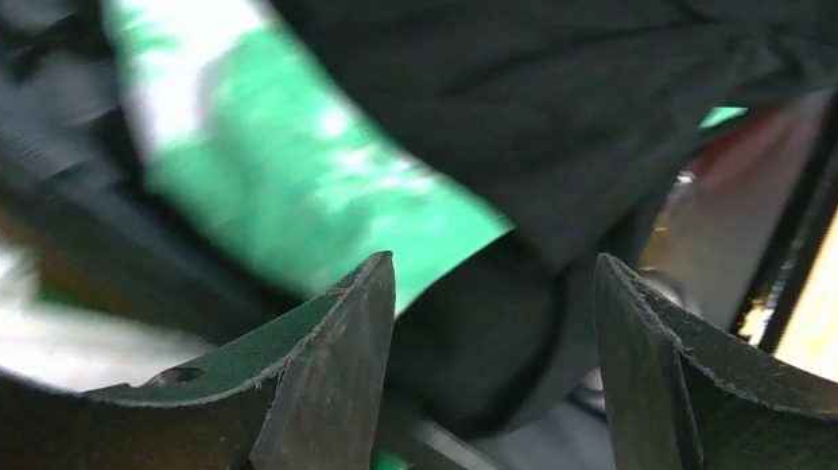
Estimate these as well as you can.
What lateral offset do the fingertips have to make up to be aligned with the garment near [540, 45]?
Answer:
Right: 1.7 centimeters
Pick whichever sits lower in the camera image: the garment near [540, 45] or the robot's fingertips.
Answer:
The robot's fingertips
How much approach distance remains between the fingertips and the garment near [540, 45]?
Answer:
10.7 centimeters
